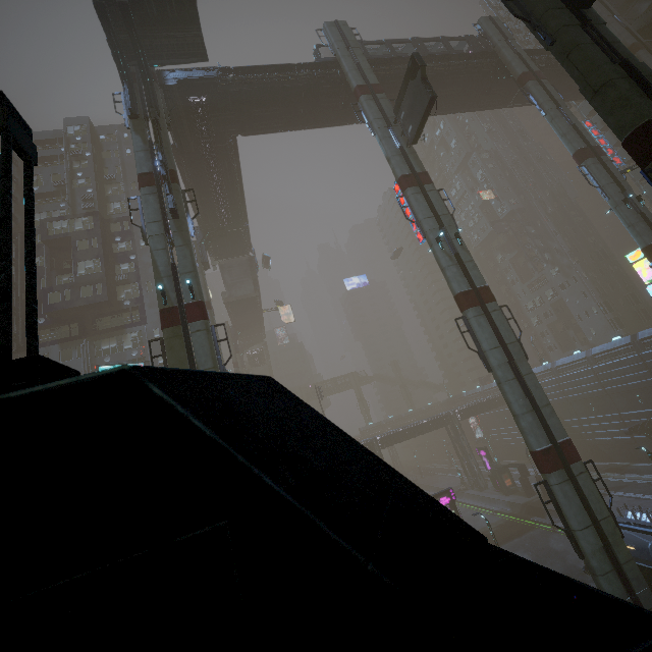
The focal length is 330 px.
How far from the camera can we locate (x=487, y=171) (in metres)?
63.8

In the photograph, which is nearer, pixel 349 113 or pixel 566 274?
pixel 349 113

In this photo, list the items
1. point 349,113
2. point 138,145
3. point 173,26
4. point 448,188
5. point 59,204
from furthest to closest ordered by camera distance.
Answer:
point 448,188, point 59,204, point 349,113, point 173,26, point 138,145

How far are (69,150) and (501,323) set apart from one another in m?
52.5

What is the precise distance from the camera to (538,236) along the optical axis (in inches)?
2338

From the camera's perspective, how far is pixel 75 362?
109 ft

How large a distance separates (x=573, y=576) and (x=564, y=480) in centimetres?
1634

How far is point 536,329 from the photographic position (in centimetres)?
6550

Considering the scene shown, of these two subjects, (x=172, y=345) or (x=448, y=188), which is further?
(x=448, y=188)

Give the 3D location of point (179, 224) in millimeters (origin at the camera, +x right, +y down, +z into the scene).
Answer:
(-8149, -5650, 18172)

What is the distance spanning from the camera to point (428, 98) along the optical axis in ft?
63.6

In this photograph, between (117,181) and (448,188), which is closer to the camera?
(117,181)

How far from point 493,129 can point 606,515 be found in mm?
73533

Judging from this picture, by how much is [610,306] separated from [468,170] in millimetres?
39561

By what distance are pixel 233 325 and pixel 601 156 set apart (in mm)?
53478

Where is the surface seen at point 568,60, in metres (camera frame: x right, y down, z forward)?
(7.98, -8.72, 10.71)

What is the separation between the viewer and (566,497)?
15.4 meters

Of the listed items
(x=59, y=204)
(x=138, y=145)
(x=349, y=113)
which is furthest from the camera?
(x=59, y=204)

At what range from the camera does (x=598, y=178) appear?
24500 millimetres

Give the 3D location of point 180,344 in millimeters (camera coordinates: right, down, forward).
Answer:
(-7003, 909, 15727)

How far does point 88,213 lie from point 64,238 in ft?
12.9

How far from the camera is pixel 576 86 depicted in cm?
3678

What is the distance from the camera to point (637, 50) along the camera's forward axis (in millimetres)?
32344
